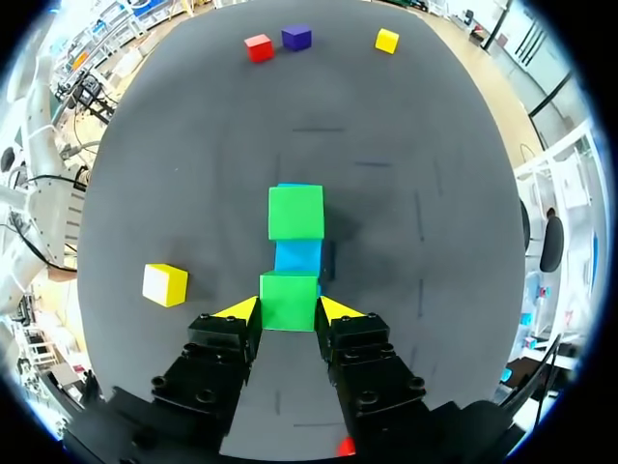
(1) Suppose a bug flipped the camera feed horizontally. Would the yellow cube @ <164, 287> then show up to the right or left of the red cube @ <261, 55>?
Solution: right
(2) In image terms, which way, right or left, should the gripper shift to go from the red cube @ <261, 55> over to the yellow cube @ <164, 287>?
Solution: left
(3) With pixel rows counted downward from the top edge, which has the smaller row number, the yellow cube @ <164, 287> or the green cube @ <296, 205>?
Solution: the green cube
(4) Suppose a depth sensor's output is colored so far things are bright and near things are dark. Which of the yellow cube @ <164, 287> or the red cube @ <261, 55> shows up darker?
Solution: the yellow cube
